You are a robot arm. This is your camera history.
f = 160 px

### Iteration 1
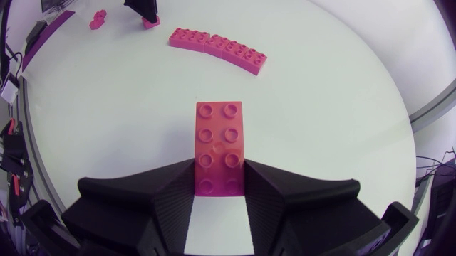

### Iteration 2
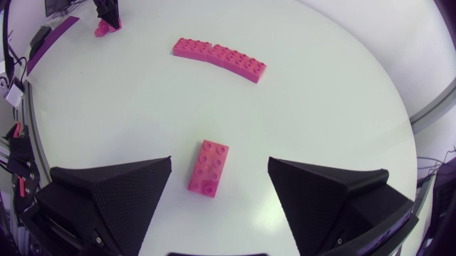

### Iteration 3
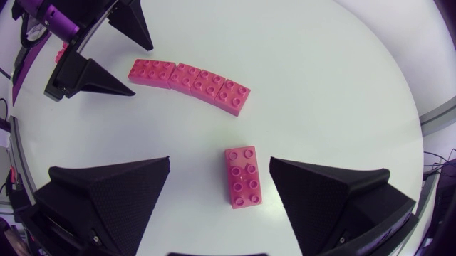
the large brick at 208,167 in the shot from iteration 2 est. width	3.2 cm.
